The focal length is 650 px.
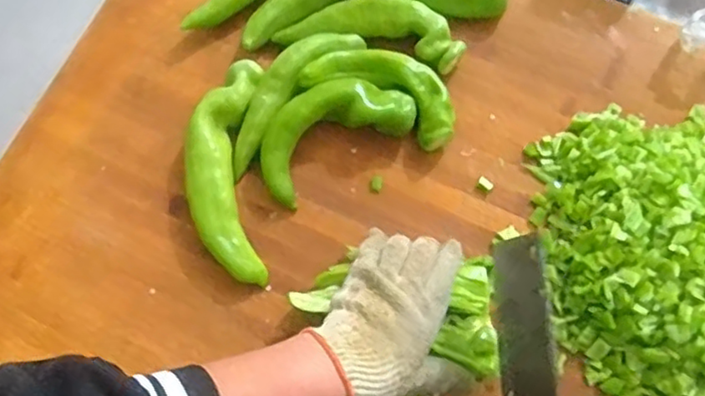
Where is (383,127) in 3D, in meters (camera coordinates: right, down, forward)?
(0.028, -0.062, 0.575)

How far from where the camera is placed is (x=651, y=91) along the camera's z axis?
1.995 feet

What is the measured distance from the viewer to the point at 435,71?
0.59 m

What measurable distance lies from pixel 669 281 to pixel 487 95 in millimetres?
228

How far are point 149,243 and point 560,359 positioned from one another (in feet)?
1.19

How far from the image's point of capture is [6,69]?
163.4 cm

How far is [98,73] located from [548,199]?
1.438 feet

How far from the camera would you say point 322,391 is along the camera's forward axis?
41.5cm

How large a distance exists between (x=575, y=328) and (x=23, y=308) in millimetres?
473

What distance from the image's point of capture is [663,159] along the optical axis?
0.55 m

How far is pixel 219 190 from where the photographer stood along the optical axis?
55.2 cm

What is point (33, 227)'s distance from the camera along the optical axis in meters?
0.58

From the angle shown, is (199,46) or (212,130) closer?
(212,130)

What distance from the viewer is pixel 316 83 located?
56.7 cm

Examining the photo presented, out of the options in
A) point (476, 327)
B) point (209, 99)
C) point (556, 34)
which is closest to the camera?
point (476, 327)

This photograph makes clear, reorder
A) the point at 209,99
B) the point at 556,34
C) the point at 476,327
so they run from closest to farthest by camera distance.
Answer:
the point at 476,327, the point at 209,99, the point at 556,34

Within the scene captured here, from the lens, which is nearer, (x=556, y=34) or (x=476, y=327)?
(x=476, y=327)

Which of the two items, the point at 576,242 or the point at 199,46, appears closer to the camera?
the point at 576,242

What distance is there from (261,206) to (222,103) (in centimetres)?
9.7

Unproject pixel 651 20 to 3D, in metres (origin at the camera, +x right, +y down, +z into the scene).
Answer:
(0.285, -0.169, 0.623)

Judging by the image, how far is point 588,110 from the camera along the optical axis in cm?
60.6

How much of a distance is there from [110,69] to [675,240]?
52.5 centimetres

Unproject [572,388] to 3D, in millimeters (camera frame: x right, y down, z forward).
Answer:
(180, 156, 526)
